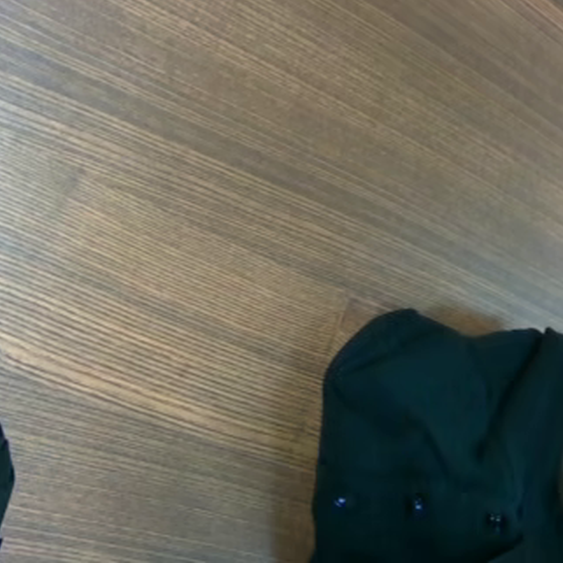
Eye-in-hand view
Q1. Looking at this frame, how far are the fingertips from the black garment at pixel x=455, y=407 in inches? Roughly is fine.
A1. 9 inches

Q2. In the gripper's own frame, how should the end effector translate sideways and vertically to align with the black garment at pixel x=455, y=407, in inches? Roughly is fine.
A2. right by 3 inches, then down by 5 inches

